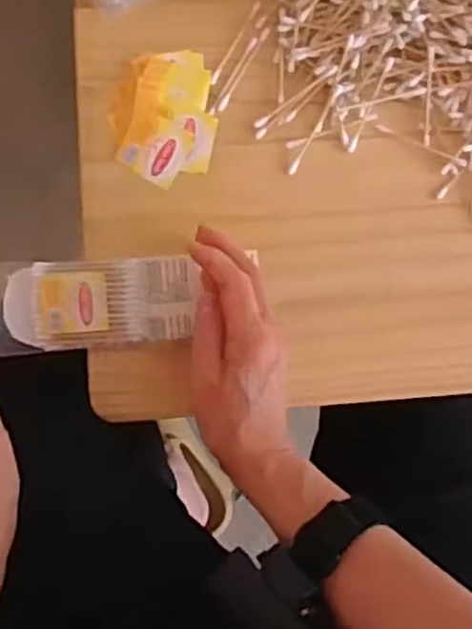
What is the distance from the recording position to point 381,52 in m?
0.51

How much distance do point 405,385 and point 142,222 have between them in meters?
0.22

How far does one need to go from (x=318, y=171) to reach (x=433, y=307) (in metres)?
0.13

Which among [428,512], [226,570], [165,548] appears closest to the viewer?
[226,570]

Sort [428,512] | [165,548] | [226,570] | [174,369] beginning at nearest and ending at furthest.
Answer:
[226,570], [174,369], [428,512], [165,548]

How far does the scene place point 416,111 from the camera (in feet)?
1.71

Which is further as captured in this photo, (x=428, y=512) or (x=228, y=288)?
(x=428, y=512)

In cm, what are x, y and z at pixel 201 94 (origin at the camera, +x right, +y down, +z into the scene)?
(-2.4, -15.4, 50.6)

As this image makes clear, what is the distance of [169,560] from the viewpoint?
67.8 centimetres

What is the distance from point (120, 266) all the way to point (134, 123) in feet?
0.33

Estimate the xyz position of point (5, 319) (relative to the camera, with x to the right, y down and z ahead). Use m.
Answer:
(-0.153, 0.003, 0.494)

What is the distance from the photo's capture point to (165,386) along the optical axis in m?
0.49

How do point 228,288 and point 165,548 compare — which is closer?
point 228,288

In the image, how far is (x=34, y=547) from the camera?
0.67 meters

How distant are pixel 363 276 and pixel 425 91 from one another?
0.457 feet

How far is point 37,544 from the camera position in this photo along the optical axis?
668mm

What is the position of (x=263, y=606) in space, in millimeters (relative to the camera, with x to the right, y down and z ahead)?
(15, 156, 404)

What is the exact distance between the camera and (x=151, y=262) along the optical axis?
19.86 inches

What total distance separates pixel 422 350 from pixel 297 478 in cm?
16.4

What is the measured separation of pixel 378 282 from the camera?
52.6 cm

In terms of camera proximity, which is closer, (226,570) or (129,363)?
(226,570)

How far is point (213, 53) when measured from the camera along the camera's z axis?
513mm

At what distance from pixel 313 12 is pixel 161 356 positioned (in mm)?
262
